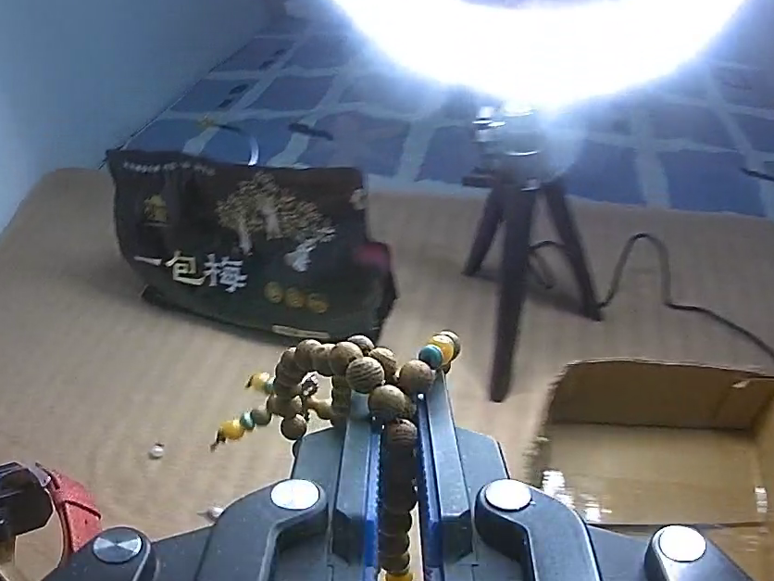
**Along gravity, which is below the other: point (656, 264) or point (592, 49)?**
point (656, 264)

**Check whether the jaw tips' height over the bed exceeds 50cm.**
no

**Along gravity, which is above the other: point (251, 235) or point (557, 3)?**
point (557, 3)

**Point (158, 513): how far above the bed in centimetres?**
0.0cm

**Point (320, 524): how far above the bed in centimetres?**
26.0cm

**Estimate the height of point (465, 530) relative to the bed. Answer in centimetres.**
25.9cm

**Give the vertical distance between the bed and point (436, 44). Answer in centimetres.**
23.1cm

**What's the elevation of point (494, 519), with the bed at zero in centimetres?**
26.1cm

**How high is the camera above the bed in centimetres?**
33.9cm

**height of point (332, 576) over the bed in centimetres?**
26.1cm

